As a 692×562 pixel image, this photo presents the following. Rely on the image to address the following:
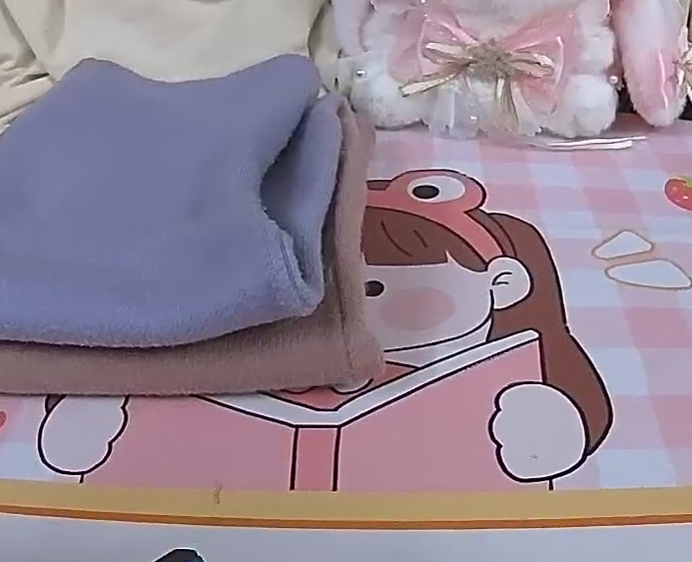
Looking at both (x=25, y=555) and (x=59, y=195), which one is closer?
(x=25, y=555)

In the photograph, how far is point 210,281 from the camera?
234 mm

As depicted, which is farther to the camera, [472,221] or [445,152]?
[445,152]

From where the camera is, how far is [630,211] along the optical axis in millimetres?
352

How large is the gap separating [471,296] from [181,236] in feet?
0.386

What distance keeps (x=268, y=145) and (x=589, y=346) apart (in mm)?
151

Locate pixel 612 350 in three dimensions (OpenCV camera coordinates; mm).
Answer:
(100, 25, 268)

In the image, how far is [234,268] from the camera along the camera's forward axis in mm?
231

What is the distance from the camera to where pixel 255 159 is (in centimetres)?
29.0

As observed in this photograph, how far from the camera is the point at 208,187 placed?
285 mm

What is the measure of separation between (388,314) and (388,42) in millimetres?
192

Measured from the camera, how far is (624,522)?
0.667ft

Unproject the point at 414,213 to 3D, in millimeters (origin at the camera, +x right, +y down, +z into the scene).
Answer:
(32, -33, 356)

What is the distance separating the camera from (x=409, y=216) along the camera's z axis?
0.353 metres

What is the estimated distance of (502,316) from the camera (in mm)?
287

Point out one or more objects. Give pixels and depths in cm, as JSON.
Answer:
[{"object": "pink dress", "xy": [536, 55], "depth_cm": 38.1}]

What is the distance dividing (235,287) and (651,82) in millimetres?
286

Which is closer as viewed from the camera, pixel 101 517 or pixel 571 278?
pixel 101 517
